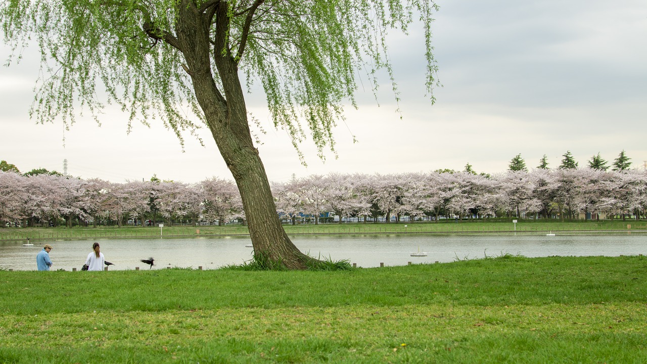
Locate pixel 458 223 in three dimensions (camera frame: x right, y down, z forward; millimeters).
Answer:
(18838, 5740, 68188)

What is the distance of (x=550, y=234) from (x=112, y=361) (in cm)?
5012

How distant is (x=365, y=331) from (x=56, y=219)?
259 feet

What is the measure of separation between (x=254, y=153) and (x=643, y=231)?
53930 millimetres

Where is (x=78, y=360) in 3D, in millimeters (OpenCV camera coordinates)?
(-2107, 1537, 4211)

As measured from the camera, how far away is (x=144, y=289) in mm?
8641

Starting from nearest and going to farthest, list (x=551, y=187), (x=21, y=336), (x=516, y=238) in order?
1. (x=21, y=336)
2. (x=516, y=238)
3. (x=551, y=187)

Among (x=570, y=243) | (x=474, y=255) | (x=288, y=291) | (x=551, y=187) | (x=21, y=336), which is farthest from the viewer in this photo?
(x=551, y=187)

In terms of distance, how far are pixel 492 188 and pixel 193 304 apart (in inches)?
2902

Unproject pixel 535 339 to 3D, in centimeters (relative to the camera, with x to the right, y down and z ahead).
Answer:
(210, 157, 485)

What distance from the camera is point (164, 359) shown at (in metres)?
4.30

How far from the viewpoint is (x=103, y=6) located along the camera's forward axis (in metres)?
11.8

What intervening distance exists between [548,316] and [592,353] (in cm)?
188

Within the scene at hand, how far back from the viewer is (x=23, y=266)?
22938mm

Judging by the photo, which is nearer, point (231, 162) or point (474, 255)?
point (231, 162)

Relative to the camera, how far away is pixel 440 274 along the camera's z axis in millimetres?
10438

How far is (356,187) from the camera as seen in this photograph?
254ft

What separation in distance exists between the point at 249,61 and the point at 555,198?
66275 mm

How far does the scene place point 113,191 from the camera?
74.6 meters

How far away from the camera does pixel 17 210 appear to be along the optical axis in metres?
60.9

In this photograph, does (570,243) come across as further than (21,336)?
Yes

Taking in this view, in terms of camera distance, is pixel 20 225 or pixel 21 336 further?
pixel 20 225

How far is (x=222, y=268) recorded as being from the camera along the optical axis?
521 inches
